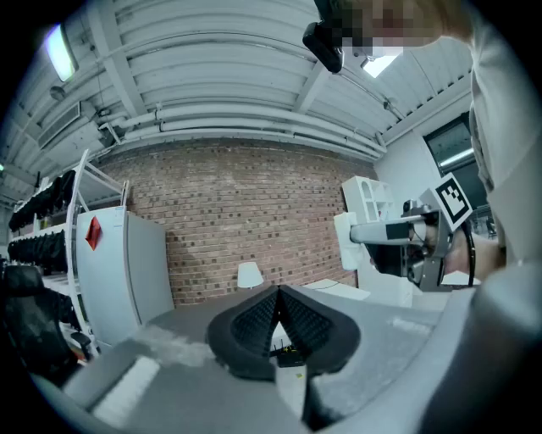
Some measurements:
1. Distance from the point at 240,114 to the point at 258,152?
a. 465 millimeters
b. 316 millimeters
a. 465 millimeters
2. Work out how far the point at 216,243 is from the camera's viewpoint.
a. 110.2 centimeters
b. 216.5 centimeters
a. 110.2 centimeters
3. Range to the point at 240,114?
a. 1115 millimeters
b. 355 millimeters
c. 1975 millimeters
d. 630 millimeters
a. 1115 millimeters
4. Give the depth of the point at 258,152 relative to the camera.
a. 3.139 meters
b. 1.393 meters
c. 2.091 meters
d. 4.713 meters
b. 1.393 meters
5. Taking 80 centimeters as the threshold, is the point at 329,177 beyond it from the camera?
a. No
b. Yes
b. Yes
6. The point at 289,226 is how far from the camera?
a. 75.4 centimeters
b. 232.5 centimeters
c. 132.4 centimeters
c. 132.4 centimeters
